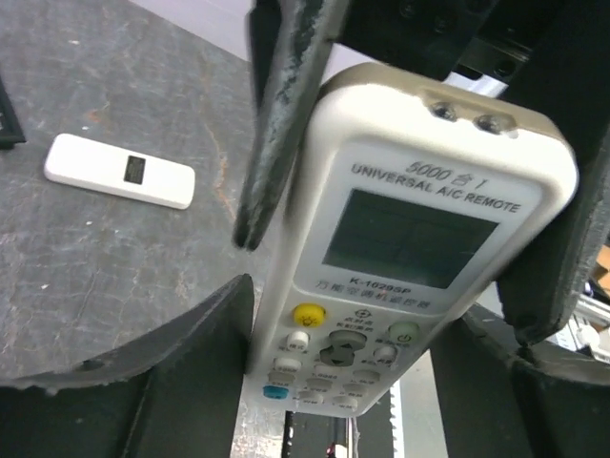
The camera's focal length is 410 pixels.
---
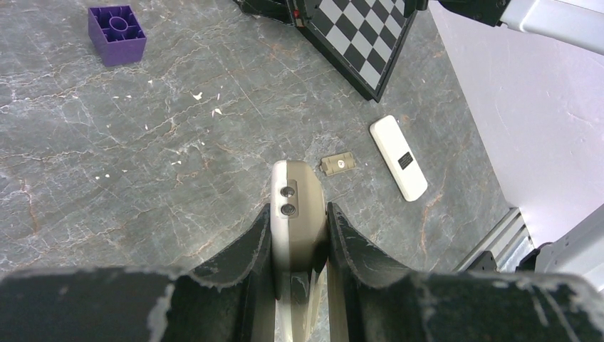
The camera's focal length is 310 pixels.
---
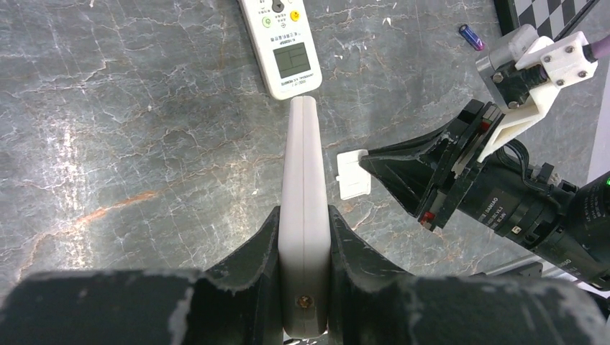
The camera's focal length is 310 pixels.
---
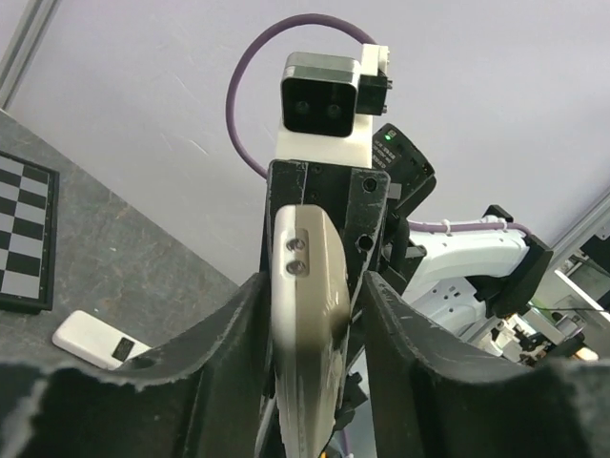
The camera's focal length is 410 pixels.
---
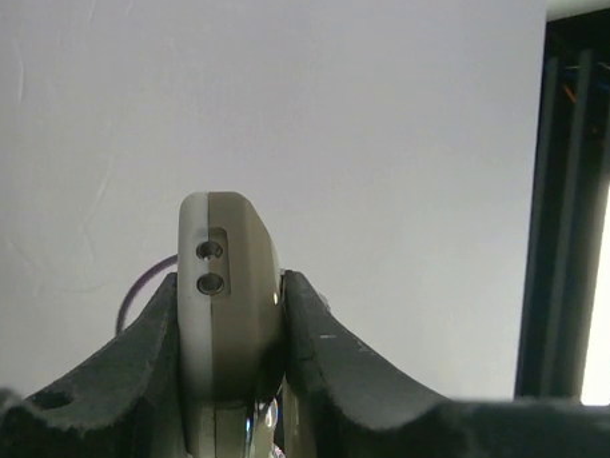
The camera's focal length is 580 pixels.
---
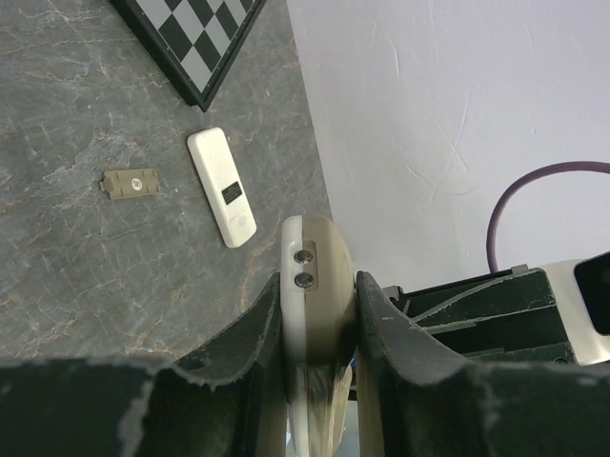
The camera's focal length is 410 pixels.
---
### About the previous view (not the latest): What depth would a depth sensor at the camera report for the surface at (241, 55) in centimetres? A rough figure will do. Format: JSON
{"estimate_cm": 73}

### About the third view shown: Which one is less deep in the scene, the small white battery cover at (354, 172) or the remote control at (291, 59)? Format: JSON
{"estimate": "remote control"}

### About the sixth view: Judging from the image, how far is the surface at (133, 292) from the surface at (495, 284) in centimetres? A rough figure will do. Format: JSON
{"estimate_cm": 29}

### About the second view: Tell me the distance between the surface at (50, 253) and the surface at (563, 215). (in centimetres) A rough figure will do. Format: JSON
{"estimate_cm": 85}

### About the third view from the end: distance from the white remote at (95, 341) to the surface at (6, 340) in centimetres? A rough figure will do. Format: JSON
{"estimate_cm": 9}

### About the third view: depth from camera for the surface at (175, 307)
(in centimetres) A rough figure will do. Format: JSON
{"estimate_cm": 3}

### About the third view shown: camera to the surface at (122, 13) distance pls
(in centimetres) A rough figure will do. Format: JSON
{"estimate_cm": 21}

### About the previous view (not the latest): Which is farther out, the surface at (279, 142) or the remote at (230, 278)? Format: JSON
{"estimate": "surface at (279, 142)"}

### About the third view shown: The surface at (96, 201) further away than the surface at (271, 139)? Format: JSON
{"estimate": false}

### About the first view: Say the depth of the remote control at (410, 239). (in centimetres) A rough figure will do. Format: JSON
{"estimate_cm": 8}

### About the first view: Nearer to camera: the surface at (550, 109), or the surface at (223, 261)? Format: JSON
{"estimate": "surface at (550, 109)"}

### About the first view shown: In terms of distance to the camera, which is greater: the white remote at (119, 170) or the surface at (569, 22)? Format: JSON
{"estimate": "white remote at (119, 170)"}

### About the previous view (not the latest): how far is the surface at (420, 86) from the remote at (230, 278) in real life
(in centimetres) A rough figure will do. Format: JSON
{"estimate_cm": 76}

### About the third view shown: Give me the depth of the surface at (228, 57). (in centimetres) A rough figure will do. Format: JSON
{"estimate_cm": 25}

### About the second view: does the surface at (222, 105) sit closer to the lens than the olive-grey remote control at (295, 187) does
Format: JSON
{"estimate": false}

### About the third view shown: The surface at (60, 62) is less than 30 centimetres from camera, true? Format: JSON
{"estimate": true}

